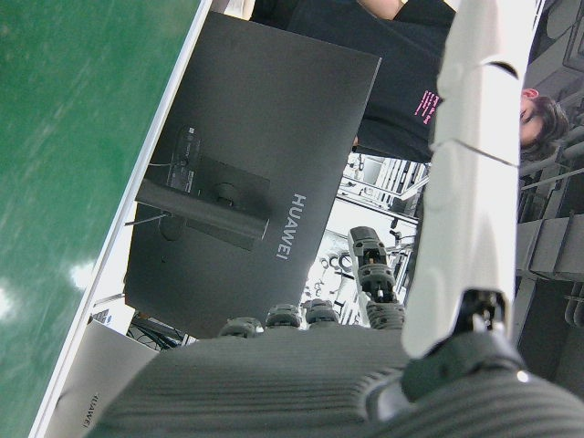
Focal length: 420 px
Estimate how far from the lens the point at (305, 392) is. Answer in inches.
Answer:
3.2 inches, roughly.
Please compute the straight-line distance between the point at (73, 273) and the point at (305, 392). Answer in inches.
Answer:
About 8.4 inches.
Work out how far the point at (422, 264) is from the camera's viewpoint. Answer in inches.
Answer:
The point at (422, 264) sits about 3.1 inches away.
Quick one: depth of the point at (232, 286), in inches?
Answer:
The point at (232, 286) sits about 27.5 inches away.
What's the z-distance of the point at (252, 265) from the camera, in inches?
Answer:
It's about 26.7 inches away.
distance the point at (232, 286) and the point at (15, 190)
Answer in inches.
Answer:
Approximately 21.0 inches.
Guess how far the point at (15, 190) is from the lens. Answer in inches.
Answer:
Roughly 7.1 inches.
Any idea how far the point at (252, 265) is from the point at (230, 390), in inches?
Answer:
Roughly 23.6 inches.
